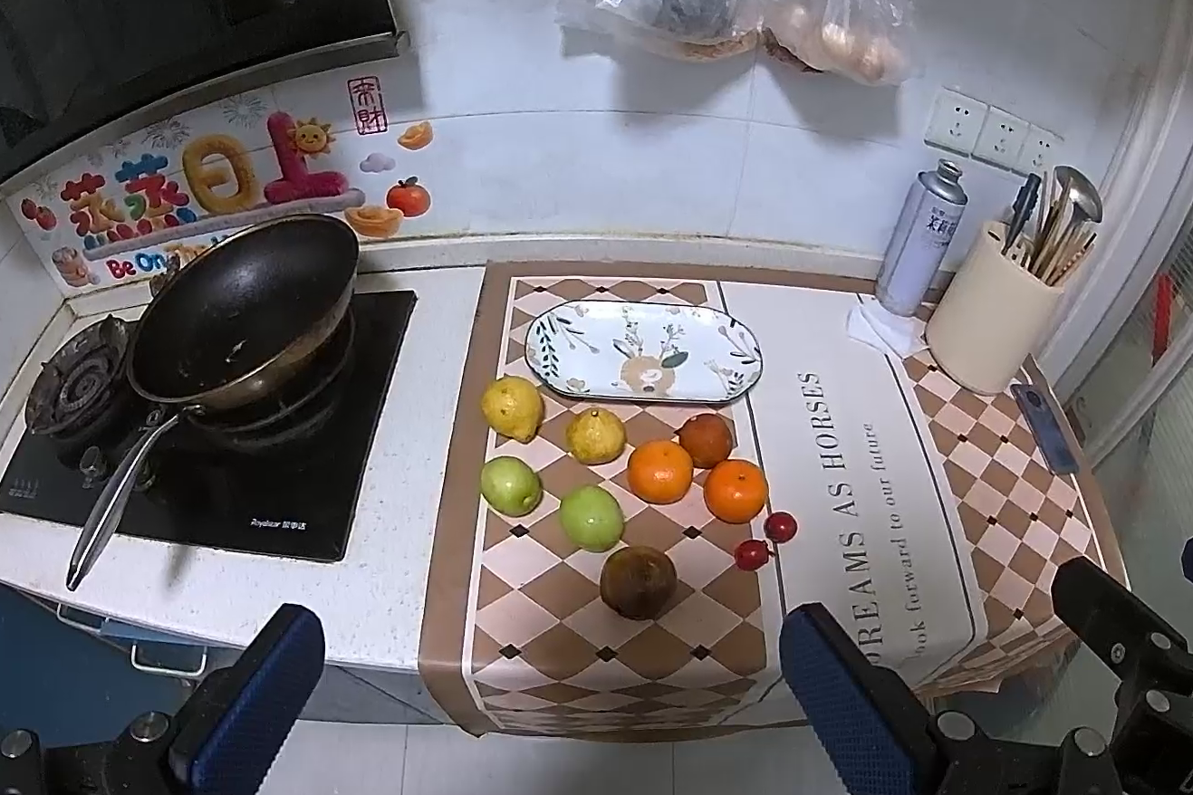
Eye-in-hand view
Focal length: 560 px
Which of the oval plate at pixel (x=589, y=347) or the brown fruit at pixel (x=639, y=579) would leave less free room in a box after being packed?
the oval plate
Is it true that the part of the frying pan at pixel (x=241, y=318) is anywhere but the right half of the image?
yes
